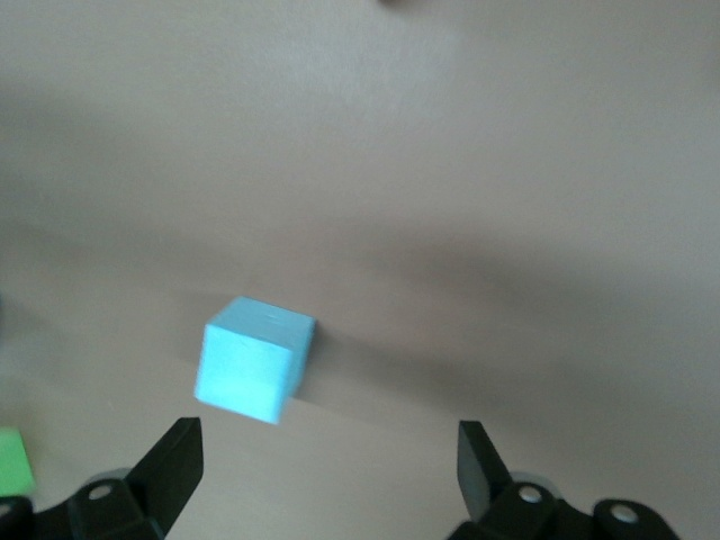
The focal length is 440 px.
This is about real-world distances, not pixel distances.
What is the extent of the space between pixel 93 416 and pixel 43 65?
30.6 centimetres

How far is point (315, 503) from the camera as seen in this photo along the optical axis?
396mm

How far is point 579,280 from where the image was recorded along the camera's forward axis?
30.3 centimetres

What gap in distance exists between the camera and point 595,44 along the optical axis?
26.4cm

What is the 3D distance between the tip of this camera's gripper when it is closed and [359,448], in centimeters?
22.7

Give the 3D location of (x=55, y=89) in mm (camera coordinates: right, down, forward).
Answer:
(-233, -138, 327)

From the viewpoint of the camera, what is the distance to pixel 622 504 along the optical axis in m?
0.098

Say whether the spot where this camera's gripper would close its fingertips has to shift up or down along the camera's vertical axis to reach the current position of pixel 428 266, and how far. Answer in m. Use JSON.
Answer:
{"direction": "up", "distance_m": 0.064}

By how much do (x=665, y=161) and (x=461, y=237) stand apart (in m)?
0.135

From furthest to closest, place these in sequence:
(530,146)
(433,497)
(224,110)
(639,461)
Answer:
(433,497)
(639,461)
(224,110)
(530,146)

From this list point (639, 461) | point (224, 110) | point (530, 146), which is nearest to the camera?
point (530, 146)

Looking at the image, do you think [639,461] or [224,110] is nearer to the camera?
[224,110]

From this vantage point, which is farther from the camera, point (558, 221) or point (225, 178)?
point (225, 178)

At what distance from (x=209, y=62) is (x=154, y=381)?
27.1 cm

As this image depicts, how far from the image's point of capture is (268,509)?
0.407 meters

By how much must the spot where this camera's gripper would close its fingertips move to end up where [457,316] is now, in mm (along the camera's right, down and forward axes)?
(81, -26, 161)

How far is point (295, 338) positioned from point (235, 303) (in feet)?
0.206

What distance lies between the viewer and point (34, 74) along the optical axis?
326 mm

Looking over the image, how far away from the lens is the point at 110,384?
39.7 cm

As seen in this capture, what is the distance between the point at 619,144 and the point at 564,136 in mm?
34

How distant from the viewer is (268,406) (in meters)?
0.301

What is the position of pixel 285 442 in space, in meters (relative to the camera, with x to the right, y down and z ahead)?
(-0.069, 0.151, 0.383)

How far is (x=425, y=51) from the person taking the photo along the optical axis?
0.919ft

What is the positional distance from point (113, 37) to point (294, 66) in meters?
0.136

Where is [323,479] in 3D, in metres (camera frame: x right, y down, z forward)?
(-0.035, 0.186, 0.387)

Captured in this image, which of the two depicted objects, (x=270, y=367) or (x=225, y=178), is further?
(x=225, y=178)

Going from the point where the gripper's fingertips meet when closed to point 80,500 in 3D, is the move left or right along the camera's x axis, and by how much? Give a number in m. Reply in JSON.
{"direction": "left", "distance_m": 0.056}
